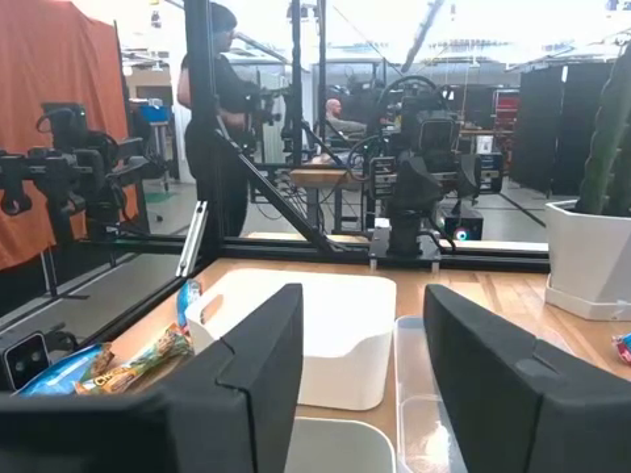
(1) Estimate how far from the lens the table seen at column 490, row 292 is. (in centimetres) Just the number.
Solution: 64.7
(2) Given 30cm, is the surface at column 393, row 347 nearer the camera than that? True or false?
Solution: false
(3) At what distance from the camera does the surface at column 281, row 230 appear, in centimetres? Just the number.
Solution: 92.6
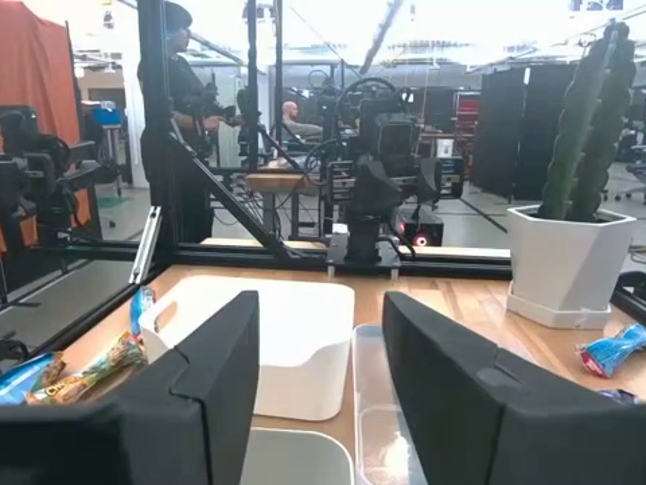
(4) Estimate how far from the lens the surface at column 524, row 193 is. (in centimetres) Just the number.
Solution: 478.0
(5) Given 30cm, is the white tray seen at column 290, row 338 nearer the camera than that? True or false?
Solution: false
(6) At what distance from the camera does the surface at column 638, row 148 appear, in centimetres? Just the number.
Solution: 484.5
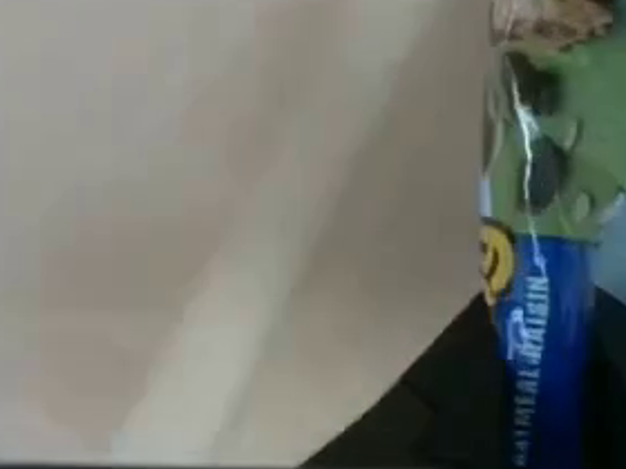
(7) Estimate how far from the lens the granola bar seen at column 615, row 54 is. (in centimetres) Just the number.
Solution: 8.2
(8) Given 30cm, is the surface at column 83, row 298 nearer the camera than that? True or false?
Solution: true
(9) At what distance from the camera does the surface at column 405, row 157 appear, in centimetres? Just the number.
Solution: 11.5
